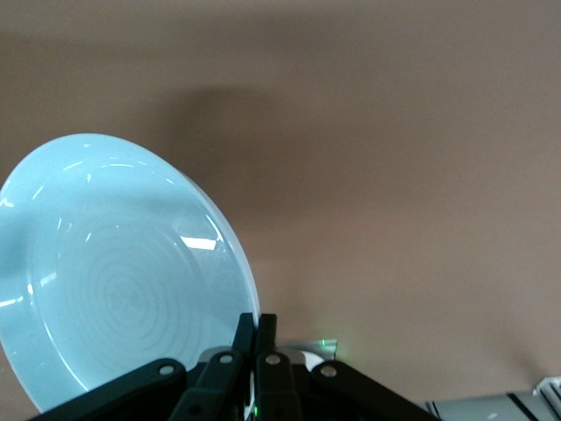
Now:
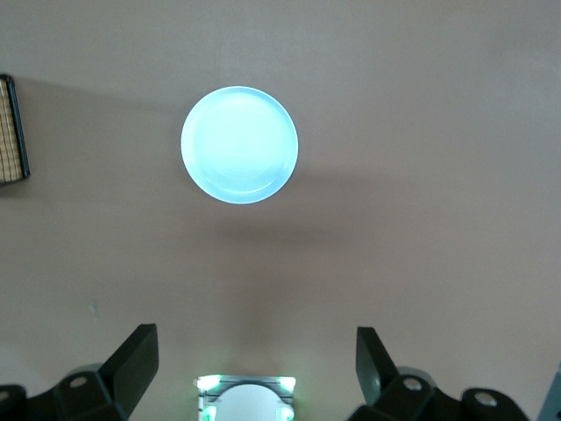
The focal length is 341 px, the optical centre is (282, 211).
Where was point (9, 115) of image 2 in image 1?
out of view
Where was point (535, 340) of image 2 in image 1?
out of view
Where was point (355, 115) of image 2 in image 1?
[434, 36]
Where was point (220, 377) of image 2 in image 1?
hidden
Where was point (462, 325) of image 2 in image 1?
[528, 280]
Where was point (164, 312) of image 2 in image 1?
hidden
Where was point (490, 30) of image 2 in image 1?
out of view
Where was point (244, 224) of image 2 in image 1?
[273, 201]
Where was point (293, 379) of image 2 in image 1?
[335, 341]
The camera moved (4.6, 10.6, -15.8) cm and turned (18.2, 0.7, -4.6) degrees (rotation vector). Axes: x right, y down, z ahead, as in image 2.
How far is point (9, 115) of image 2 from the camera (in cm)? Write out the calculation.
In image 1: out of view, so can't triangulate
Depth by eye ≈ 51.0 cm
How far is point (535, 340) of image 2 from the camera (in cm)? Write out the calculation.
In image 1: out of view, so can't triangulate
Depth by eye ≈ 71.0 cm
